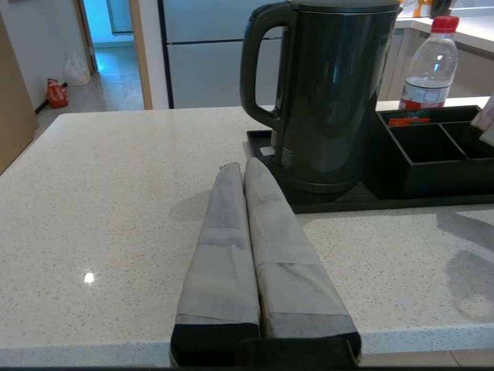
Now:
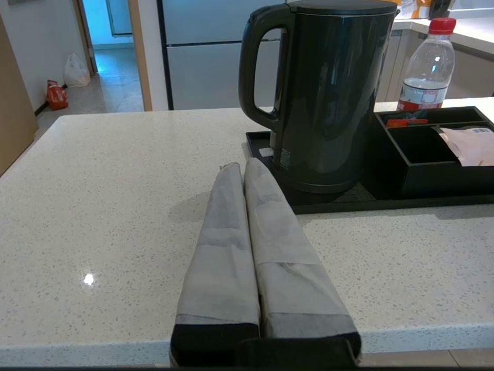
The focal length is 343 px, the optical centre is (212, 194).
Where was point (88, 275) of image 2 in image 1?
[88, 274]
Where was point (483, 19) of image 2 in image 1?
[485, 18]
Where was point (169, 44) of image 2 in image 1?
[170, 43]
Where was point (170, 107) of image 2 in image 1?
[171, 106]
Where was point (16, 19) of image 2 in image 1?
[16, 17]
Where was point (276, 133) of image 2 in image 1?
[278, 132]
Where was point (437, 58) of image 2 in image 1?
[440, 57]
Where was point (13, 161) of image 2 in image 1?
[13, 159]
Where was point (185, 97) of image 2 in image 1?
[186, 96]
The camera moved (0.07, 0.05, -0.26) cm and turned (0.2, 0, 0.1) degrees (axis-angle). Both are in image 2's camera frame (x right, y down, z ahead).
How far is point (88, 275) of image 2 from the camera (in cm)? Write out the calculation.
In image 1: (88, 274)
Lens distortion: small
Corrected for the turn = (88, 274) rotated by (-0.2, 0, -0.1) degrees = (88, 275)
Shift in x = 88 - 88 = 0 px, too small to triangulate
Estimated depth ≈ 39.3 cm
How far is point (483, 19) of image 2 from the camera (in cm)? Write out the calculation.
In image 1: (485, 18)
Lens distortion: small
Corrected for the turn = (485, 18) rotated by (-0.2, 0, -0.1) degrees = (484, 19)
Shift in x = 484 - 483 = 1 px, too small to triangulate
Estimated depth ≈ 174.7 cm
